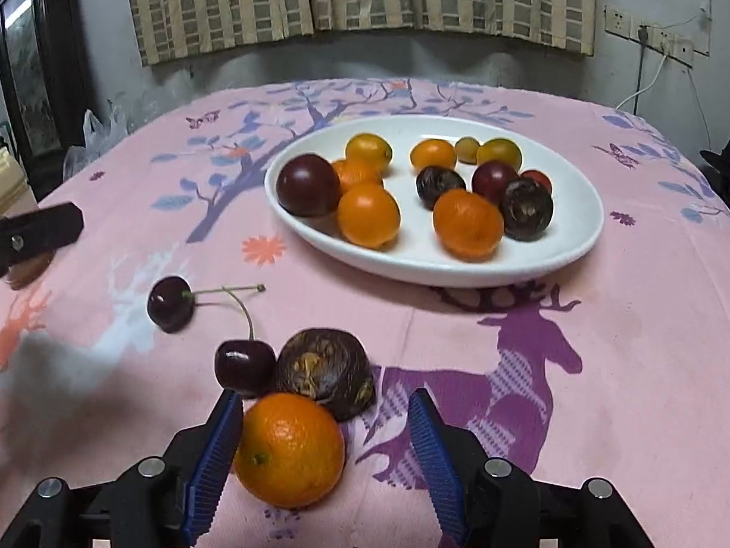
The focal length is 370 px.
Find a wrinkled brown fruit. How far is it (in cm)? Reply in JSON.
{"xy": [325, 373], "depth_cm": 14.5}
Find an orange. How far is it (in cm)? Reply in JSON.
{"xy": [290, 450], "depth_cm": 11.2}
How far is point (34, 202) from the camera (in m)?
0.251
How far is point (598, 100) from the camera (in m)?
0.713
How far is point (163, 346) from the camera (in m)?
0.191
